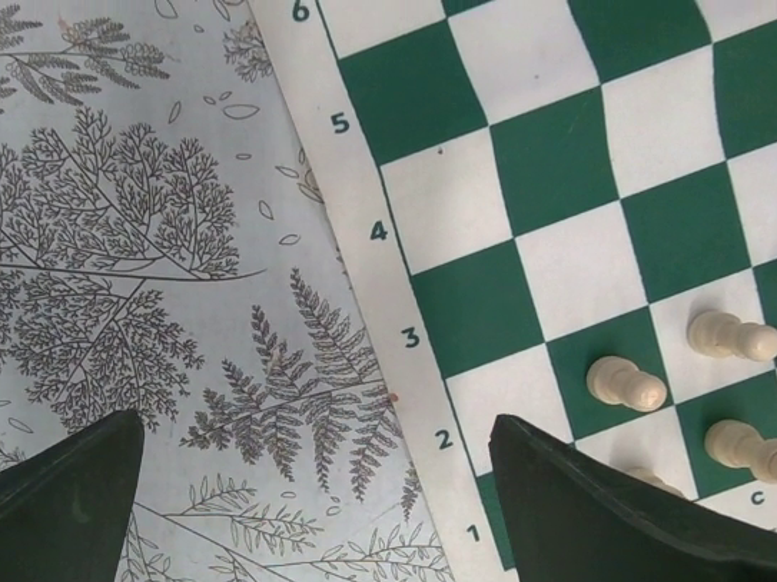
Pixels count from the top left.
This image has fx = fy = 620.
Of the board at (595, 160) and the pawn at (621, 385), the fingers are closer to the pawn.
